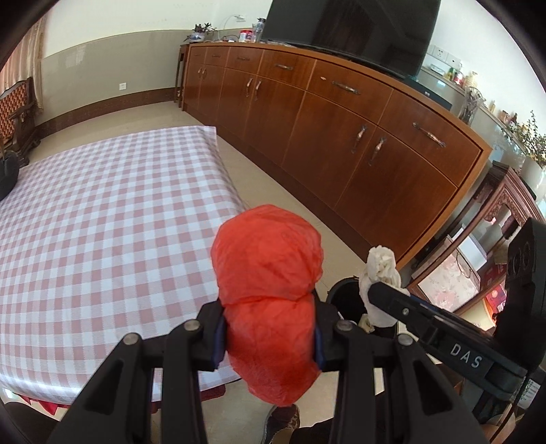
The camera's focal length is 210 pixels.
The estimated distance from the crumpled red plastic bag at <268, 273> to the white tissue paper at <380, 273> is 0.096 m.
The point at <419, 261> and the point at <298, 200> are 0.806 m apart.
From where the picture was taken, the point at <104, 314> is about 0.149 m away.
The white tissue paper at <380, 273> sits 0.135 m from the camera.
